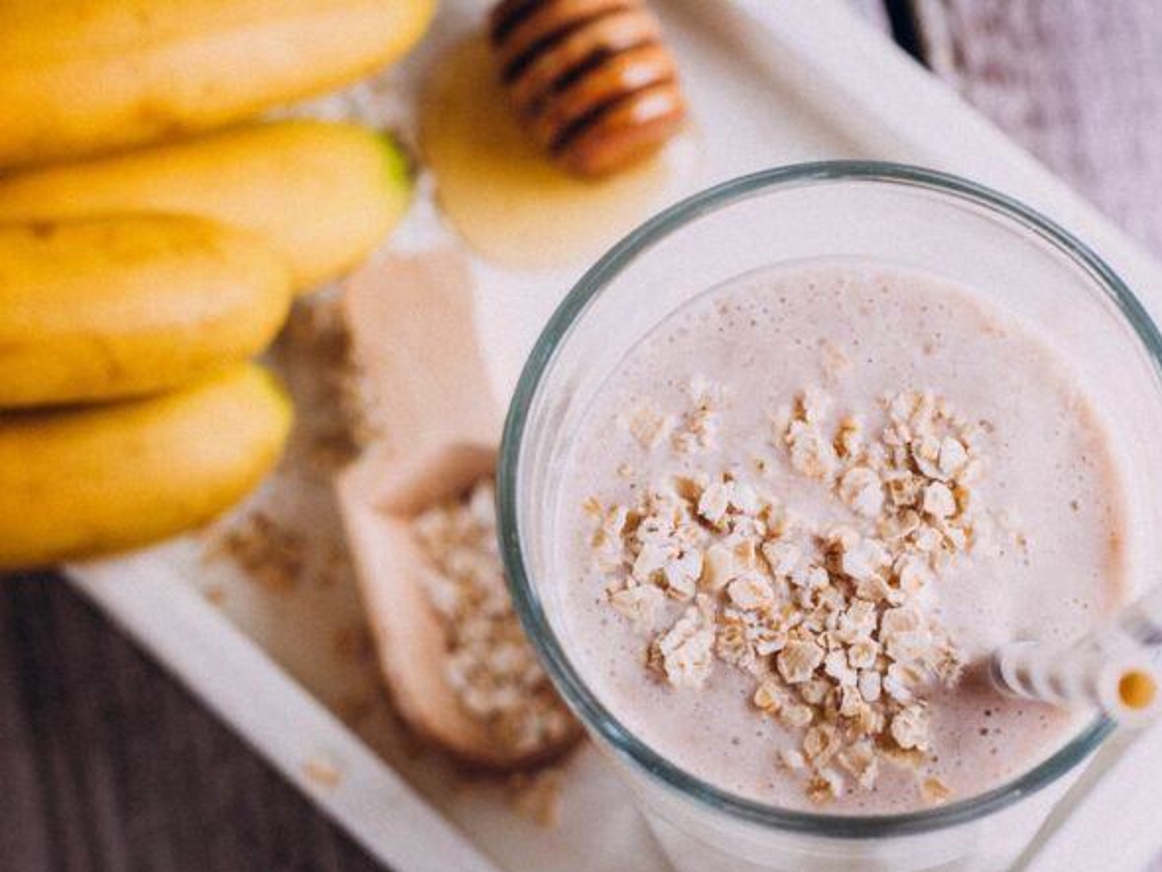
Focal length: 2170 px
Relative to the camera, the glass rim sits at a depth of 10.8 inches.
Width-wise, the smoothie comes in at 2.8 inches.
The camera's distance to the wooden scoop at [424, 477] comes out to 13.4 inches.
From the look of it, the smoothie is 10.7 inches from the camera.
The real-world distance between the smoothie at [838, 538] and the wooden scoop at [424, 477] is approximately 3.7 inches.
